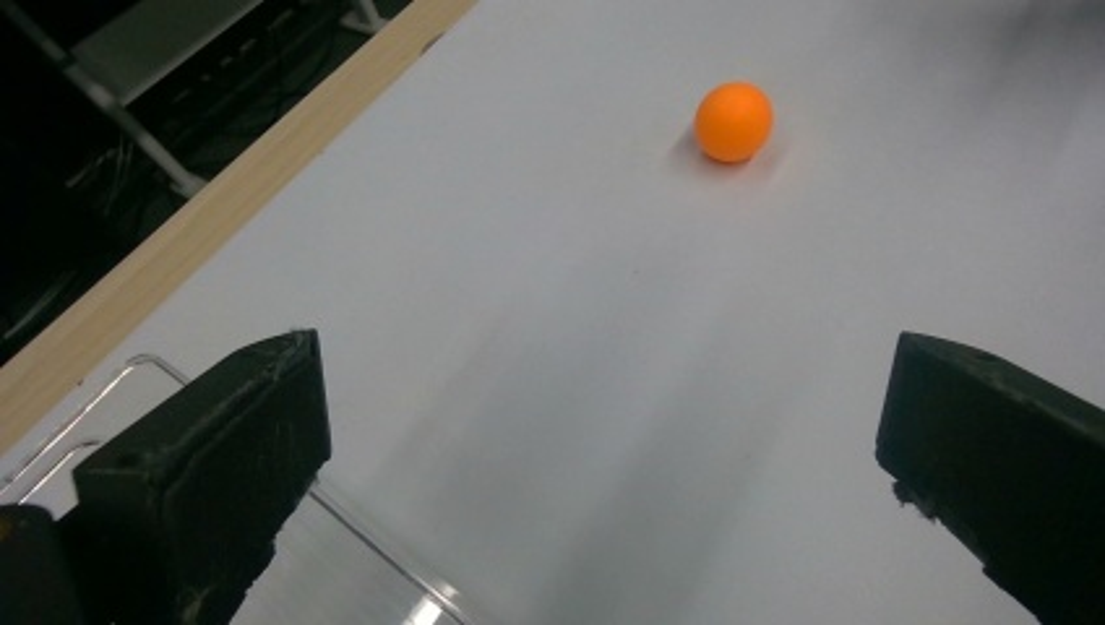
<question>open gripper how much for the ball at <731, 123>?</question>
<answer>3.9 cm</answer>
